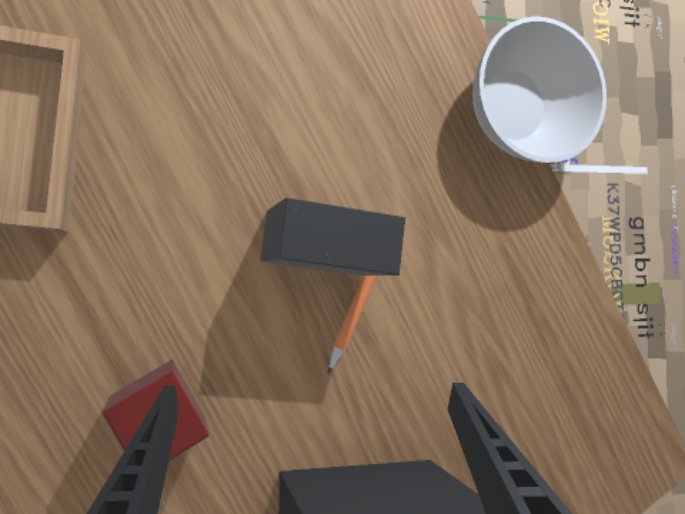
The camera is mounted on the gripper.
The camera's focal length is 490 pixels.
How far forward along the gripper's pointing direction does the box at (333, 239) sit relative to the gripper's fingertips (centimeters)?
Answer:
11.4
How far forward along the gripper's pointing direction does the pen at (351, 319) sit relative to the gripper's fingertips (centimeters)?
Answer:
13.6
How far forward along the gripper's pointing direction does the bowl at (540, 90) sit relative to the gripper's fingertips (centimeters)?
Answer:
24.1
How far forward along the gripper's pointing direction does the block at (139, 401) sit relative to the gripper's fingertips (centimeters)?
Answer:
6.9
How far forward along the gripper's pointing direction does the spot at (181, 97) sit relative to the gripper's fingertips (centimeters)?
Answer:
19.0
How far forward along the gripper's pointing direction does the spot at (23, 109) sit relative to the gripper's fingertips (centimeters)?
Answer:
16.5
